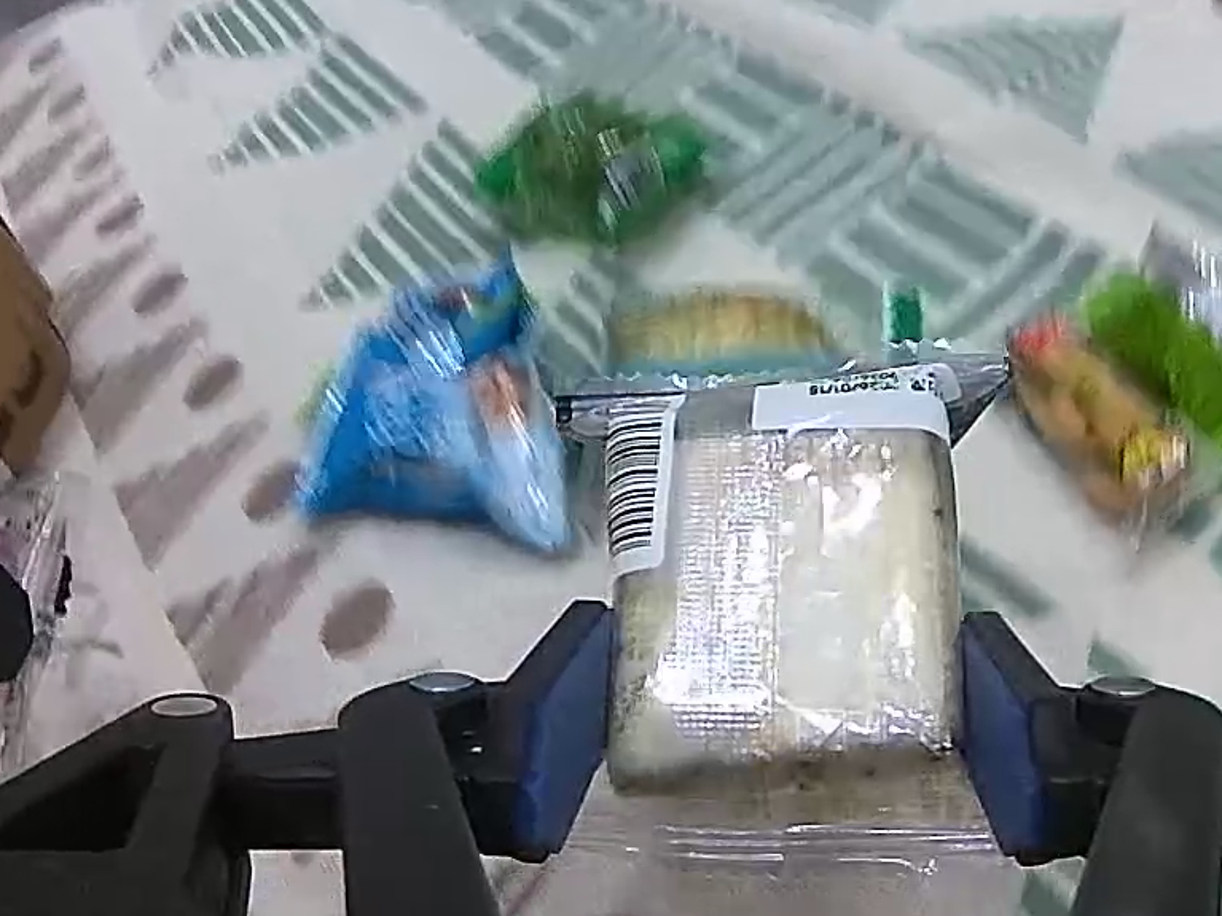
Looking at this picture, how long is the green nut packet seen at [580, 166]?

0.059 m.

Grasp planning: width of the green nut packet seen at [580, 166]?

0.039 m.

